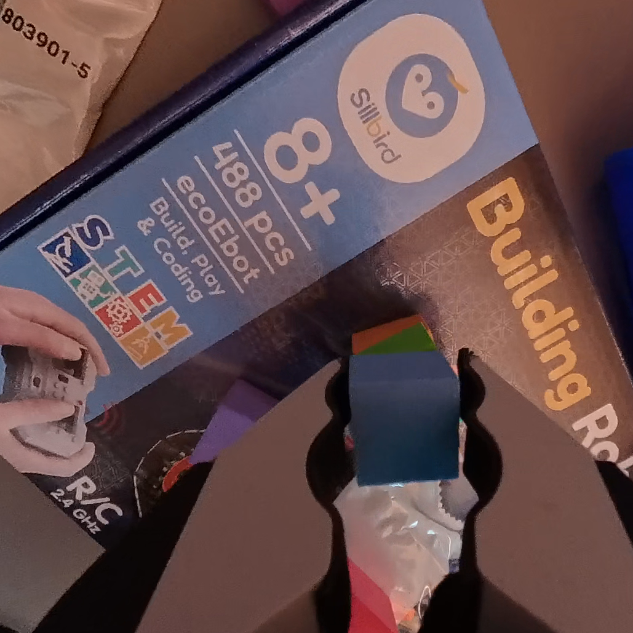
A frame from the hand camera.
The estimated depth of the flat blue cardboard kit box at (263, 176) from the camera is 6.9in.
From where the picture was taken, the spot at pixel (277, 348) is about 7.3in away.
The vector from the matte blue foam cube at (404, 422) to the flat blue cardboard kit box at (263, 176) has a length of 3.9in.
The matte blue foam cube at (404, 422) appears at a camera distance of 4.3in.
In this image, the depth of the spot at pixel (514, 520) is roughly 2.8in.
Weighing the spot at pixel (441, 120) against the spot at pixel (5, 336) for camera distance, the nearer is the spot at pixel (441, 120).
